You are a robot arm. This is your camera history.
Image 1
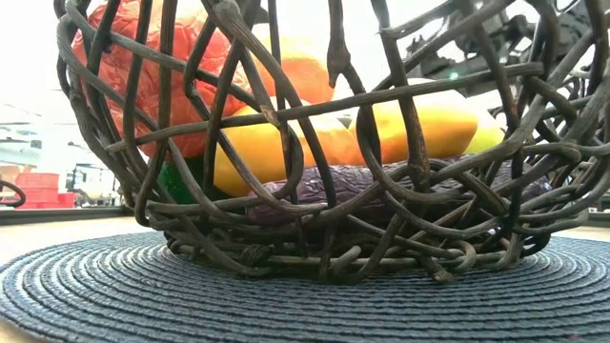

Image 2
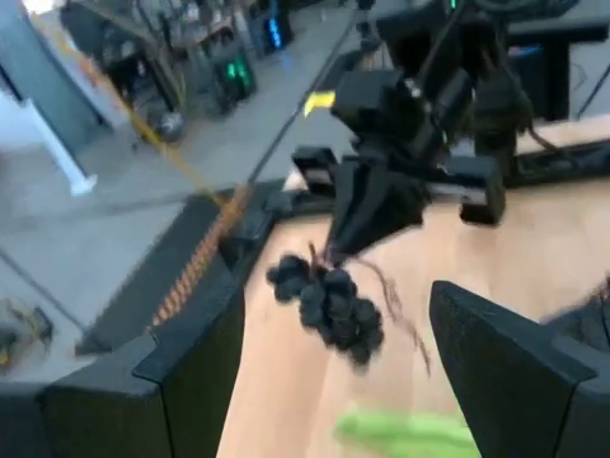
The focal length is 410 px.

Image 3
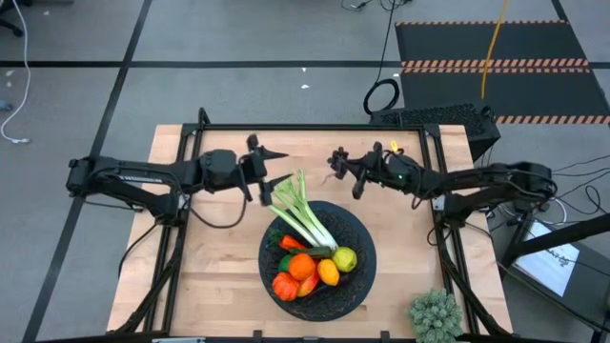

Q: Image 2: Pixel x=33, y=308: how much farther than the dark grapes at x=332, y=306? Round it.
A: around 7 ft
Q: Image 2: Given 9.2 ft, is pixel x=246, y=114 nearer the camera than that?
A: no
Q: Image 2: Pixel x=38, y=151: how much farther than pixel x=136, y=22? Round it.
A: around 5 ft
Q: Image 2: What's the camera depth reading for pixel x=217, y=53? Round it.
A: around 16 ft
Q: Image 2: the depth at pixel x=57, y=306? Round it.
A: around 8 ft
